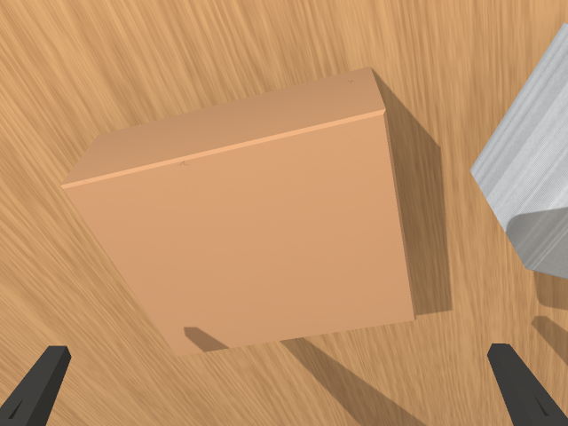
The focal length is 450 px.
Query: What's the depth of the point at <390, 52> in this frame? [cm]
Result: Maybe 12.5 centimetres.
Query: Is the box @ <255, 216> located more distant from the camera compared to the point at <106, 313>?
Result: no
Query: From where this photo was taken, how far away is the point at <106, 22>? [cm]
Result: That's 12.2 centimetres.
